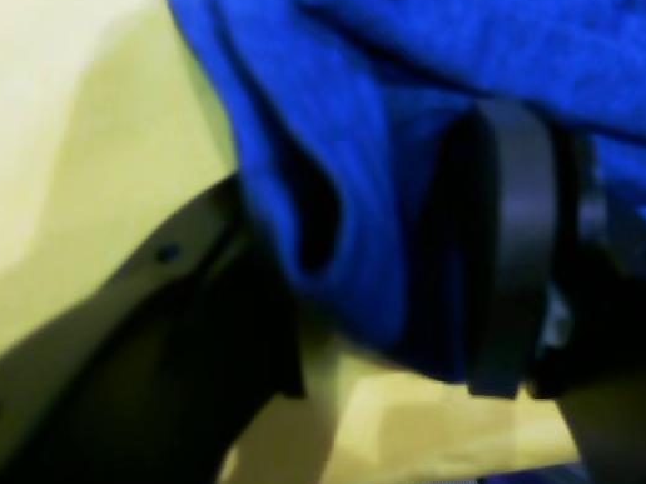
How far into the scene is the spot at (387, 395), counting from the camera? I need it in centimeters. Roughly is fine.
14 centimeters.
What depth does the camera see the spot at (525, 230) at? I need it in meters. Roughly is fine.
0.08 meters.
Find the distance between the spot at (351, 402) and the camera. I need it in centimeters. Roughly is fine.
13 centimeters.
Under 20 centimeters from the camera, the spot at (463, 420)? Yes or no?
Yes.
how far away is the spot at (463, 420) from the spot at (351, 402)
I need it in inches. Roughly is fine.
1 inch.
